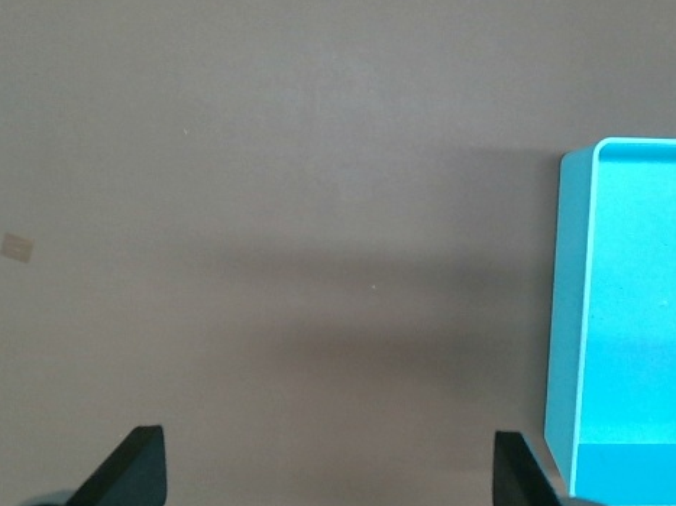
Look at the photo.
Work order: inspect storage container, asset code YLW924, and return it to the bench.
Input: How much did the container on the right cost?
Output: I can't tell from the photo what the container cost.
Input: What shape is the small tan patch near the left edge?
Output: Roughly rectangular
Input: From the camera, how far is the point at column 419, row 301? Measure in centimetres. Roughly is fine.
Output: 56 centimeters
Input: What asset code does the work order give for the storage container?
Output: YLW924
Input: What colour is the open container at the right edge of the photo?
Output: The container is bright turquoise blue.
